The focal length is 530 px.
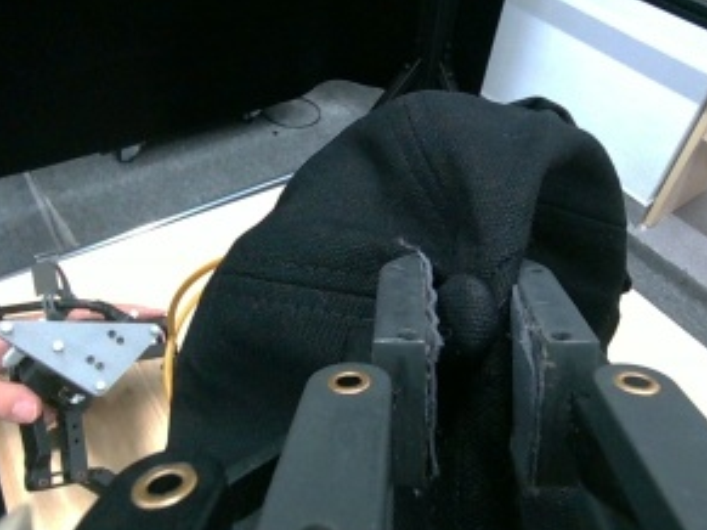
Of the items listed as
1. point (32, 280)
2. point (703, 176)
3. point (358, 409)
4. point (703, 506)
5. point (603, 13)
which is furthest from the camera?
point (703, 176)

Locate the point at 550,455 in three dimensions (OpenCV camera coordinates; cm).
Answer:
(3.1, 3.0, 7.9)

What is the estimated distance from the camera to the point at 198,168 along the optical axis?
1653 millimetres

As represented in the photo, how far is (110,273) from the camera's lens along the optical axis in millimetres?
571

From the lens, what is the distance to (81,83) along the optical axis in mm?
1416

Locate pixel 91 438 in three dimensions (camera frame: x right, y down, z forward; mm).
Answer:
(-208, 139, 448)

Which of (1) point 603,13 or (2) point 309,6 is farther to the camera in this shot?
(2) point 309,6

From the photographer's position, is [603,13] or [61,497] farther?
[603,13]

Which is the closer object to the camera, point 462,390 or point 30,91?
point 462,390

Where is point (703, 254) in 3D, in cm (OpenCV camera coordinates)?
(103.1, -3.2, 144.4)

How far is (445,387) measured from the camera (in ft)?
0.312

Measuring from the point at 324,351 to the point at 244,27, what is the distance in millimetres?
1624

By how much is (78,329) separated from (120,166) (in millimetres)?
1433

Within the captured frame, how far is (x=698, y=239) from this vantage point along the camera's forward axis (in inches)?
58.59

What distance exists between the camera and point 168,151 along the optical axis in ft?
5.608

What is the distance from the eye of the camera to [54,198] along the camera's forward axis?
1.547 meters

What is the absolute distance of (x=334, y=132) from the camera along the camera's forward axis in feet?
5.965

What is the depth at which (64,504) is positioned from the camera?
411 mm

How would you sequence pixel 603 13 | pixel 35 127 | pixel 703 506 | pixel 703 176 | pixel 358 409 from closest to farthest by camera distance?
1. pixel 703 506
2. pixel 358 409
3. pixel 603 13
4. pixel 35 127
5. pixel 703 176

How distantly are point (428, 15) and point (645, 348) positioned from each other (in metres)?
1.210

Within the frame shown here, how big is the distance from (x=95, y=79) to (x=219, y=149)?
398 mm

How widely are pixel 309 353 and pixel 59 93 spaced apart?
153.9 centimetres

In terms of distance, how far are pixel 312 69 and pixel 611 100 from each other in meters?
0.957
